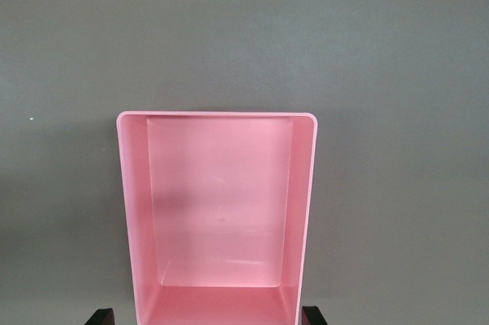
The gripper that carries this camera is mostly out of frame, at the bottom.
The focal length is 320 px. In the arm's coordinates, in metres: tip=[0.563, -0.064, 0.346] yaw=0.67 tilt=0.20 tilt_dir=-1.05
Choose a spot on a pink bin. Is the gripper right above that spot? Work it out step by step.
Pink bin: pixel (217, 183)
Spot straight below the gripper: (226, 167)
Gap right in the image: about -0.014 m
Gap up in the image: about -0.026 m
Image right, in the arm's axes = (cos(yaw), sin(yaw)) = (cos(0.67), sin(0.67)) = (0.784, 0.621)
Image up, in the arm's axes = (-sin(yaw), cos(yaw)) = (-0.621, 0.784)
Move = gap right * image right + gap up * image up = -0.014 * (0.784, 0.621) + (-0.026) * (-0.621, 0.784) = (0.005, -0.029) m
Target = tip + move = (0.563, -0.064) + (0.005, -0.029) = (0.568, -0.093) m
Length of the move = sqrt(0.005^2 + (-0.029)^2) = 0.029 m
Lined up (within 0.02 m)? 0.029 >= 0.02, so no
